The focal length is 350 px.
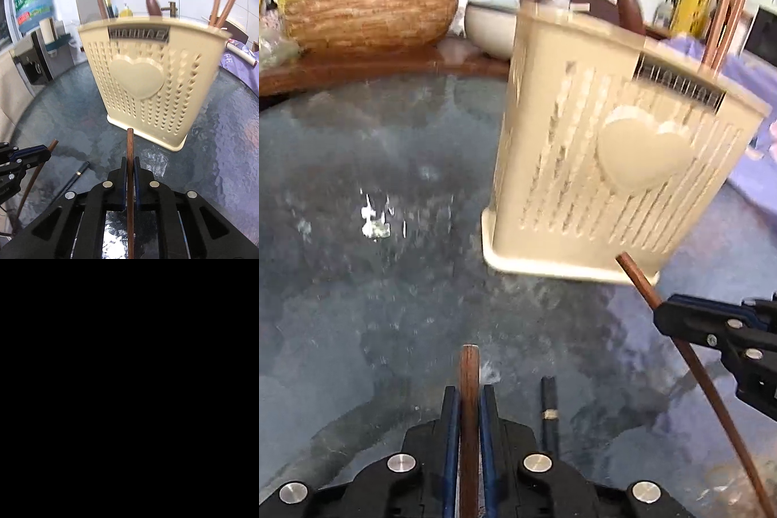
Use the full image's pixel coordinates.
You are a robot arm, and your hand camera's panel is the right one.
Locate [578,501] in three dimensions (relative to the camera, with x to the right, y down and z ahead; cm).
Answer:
(1.5, 5.0, 6.1)

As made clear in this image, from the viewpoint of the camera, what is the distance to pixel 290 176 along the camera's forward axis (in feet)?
0.839

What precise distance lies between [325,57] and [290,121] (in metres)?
0.334

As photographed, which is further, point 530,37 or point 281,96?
point 281,96

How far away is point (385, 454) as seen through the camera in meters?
0.130

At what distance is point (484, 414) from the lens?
0.313 ft

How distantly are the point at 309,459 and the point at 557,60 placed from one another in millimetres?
206

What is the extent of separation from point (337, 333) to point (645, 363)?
0.596 feet

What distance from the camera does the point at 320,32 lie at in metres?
0.487

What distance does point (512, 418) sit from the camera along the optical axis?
0.158m

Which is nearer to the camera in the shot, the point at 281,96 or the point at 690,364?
the point at 690,364

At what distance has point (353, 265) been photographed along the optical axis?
0.662 ft

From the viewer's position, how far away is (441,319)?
0.622ft

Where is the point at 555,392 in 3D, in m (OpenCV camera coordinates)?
(0.021, 0.069, 0.173)

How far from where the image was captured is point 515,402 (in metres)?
0.165

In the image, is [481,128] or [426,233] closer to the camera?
[426,233]

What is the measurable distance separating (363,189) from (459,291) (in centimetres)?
12.8
